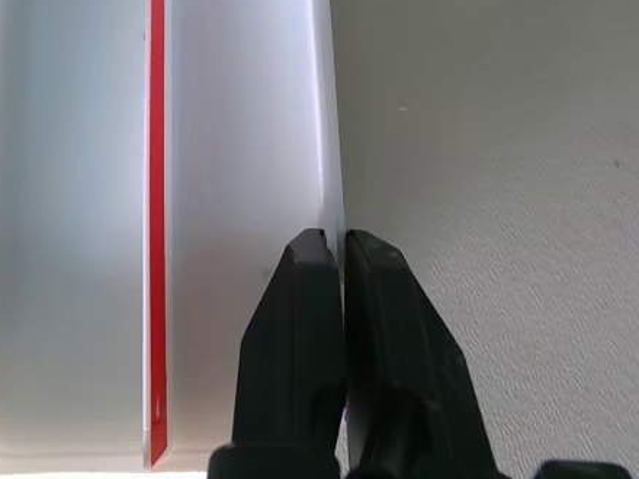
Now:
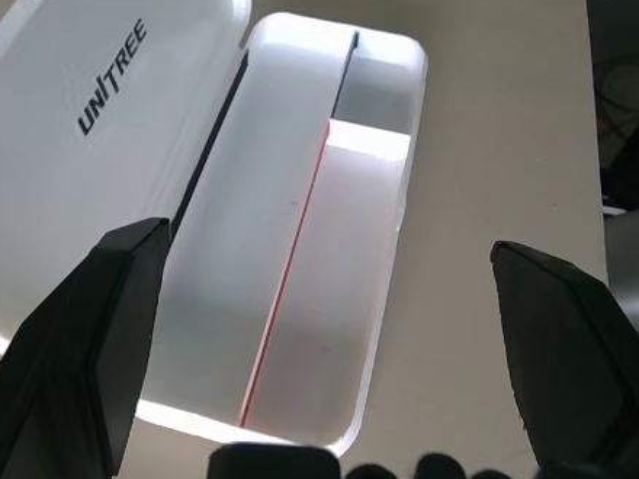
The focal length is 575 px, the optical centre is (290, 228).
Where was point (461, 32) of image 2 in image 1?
out of view
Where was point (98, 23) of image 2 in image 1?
out of view
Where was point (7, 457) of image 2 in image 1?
on the gripper
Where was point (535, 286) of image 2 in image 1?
on the gripper
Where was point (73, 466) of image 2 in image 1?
on the gripper
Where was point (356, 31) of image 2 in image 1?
out of view
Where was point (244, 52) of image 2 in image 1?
out of view
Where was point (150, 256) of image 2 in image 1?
on the gripper
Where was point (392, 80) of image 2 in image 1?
out of view
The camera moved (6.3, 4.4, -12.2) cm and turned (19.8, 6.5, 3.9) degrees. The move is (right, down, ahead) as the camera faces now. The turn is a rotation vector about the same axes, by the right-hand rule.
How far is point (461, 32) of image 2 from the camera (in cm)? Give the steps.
Match in image 1: out of view, so can't triangulate
Depth by eye ≈ 30.3 cm
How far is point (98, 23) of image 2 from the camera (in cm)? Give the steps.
Match in image 1: out of view, so can't triangulate
Depth by eye ≈ 19.5 cm
